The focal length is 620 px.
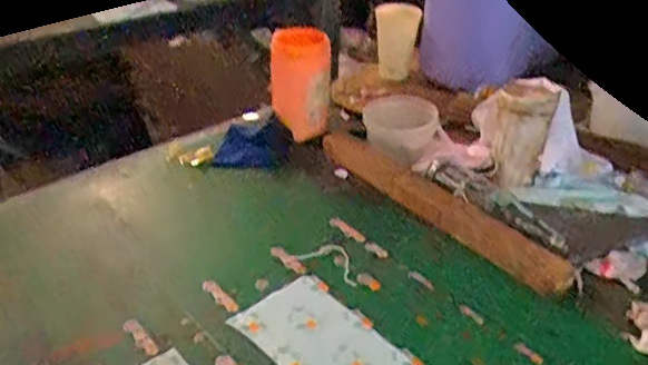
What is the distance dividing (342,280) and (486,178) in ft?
0.93

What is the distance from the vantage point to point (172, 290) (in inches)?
40.98

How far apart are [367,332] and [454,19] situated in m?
0.71

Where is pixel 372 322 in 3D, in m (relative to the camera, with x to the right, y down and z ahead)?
(0.056, 0.161, 0.716)

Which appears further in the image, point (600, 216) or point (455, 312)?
point (600, 216)

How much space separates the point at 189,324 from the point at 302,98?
1.652ft

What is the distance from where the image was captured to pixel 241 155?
3.324 feet

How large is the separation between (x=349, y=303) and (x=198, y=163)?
41.3 centimetres

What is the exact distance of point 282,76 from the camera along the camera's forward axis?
1065mm

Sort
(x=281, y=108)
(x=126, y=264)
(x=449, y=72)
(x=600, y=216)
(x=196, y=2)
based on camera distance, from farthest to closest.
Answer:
1. (x=196, y=2)
2. (x=449, y=72)
3. (x=281, y=108)
4. (x=126, y=264)
5. (x=600, y=216)

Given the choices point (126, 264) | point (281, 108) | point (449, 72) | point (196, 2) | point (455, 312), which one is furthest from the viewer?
point (196, 2)

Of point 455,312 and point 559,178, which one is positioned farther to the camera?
point 559,178

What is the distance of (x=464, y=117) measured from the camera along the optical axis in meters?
1.03

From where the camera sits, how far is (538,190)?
2.892 feet

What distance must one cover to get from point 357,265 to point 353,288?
0.136 ft

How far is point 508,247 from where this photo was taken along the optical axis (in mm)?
816

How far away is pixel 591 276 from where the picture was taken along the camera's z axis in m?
0.77

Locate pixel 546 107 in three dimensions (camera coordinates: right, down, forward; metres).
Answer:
(0.304, -0.103, 0.853)

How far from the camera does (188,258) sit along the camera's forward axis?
3.360 ft

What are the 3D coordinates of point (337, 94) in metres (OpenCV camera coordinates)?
(0.027, -0.172, 1.209)

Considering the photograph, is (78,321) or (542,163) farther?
(78,321)

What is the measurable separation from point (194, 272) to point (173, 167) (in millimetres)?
179

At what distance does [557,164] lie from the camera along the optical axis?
892 millimetres
